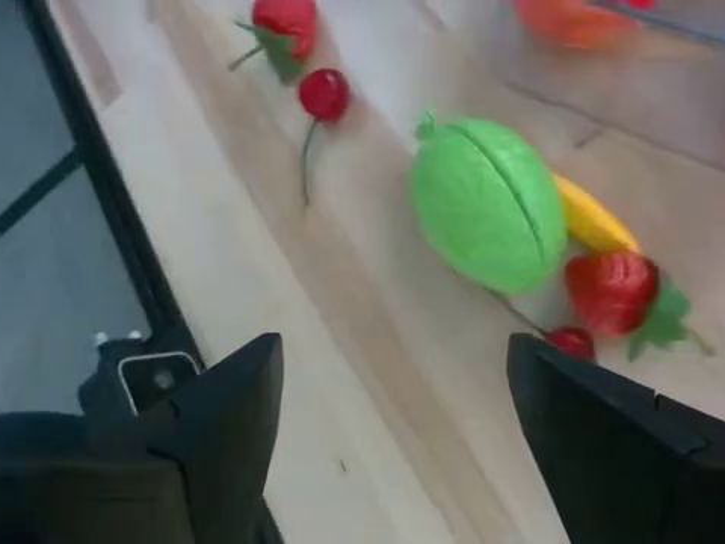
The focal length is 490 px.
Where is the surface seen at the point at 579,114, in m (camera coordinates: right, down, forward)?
(0.089, -0.065, 0.202)

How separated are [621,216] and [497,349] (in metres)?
0.071

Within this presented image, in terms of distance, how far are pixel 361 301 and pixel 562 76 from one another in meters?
0.128

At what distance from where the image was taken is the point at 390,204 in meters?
0.224

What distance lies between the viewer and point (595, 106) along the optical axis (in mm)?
200

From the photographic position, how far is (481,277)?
17.6cm

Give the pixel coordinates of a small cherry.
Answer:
[573, 342]

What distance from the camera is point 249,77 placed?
260 mm

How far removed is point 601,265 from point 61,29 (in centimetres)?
35.4

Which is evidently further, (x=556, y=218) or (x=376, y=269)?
(x=376, y=269)

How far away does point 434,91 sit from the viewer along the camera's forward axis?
0.735 feet

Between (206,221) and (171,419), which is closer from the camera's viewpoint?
(171,419)

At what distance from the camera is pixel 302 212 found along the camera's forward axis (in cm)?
23.8

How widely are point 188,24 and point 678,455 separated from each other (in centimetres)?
30.8

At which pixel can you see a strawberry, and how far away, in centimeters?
(617, 290), 16.4 centimeters

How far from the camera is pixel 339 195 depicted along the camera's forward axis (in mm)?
233

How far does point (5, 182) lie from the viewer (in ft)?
1.051

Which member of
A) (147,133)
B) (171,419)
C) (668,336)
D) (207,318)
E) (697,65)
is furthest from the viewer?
(147,133)

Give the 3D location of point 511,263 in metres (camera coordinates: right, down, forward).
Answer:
(0.050, -0.003, 0.167)
